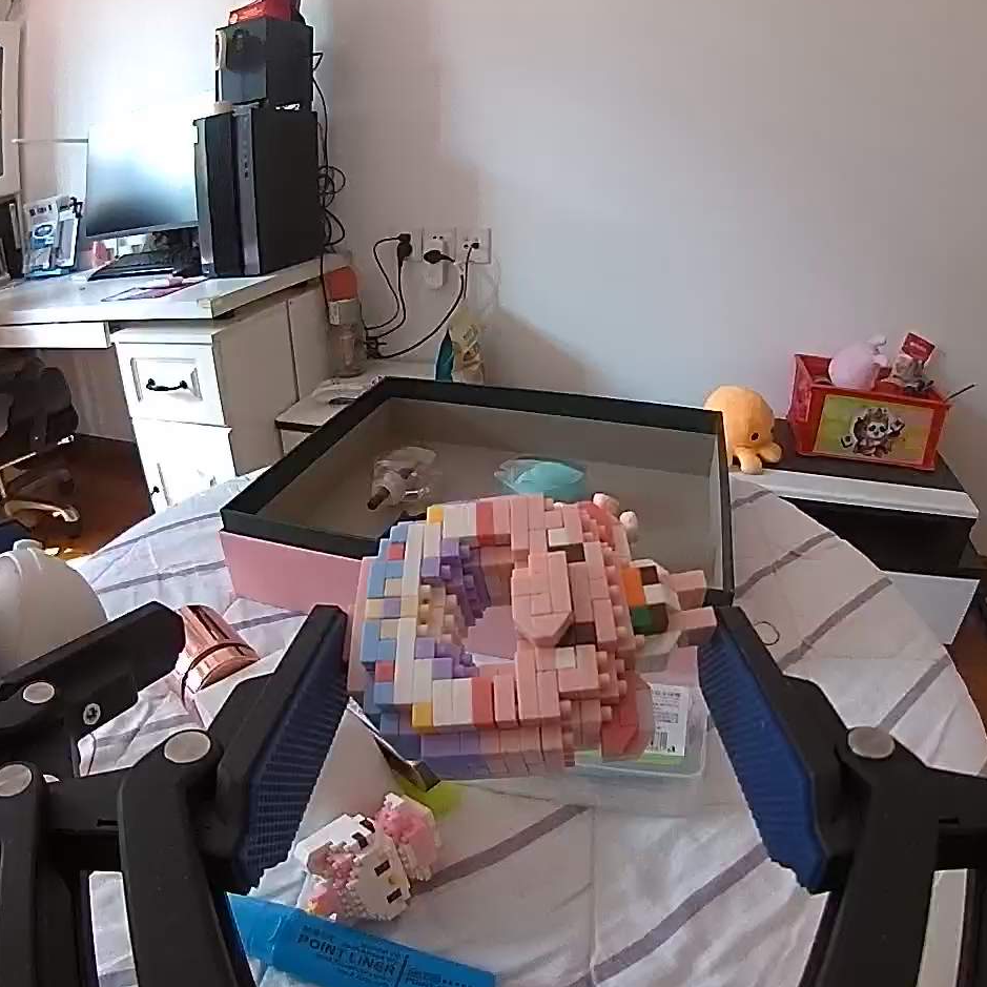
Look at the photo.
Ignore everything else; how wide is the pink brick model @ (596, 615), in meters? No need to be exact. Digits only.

0.06

